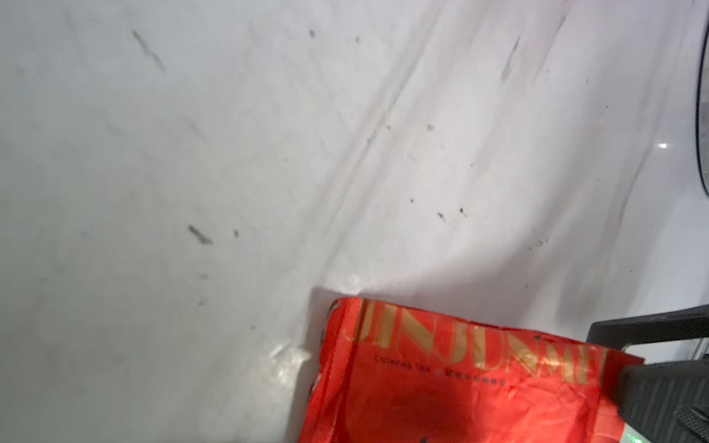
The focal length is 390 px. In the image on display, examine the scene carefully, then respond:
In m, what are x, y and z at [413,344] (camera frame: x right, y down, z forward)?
(0.015, 0.029, 0.092)

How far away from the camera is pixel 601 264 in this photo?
0.169 metres

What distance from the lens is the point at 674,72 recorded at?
192 mm

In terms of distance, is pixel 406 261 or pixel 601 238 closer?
pixel 406 261

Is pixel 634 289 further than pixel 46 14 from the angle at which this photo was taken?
Yes

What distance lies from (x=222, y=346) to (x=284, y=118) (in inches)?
1.81

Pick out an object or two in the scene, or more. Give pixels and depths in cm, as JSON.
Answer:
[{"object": "red sachet", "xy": [457, 402], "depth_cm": 9.4}]

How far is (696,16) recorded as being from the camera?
0.657 feet

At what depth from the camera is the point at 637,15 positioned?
164 mm

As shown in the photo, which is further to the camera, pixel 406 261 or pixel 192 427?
pixel 406 261

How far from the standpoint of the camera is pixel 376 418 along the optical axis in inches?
3.56

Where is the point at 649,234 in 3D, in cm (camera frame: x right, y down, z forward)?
(16.4, 0.6, 19.7)

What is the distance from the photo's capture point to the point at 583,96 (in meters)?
0.146

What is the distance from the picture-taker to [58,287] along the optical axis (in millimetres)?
68

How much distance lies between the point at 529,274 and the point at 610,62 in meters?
0.092

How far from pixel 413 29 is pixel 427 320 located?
2.70 inches

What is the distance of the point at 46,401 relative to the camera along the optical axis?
68mm

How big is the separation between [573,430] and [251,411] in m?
0.090
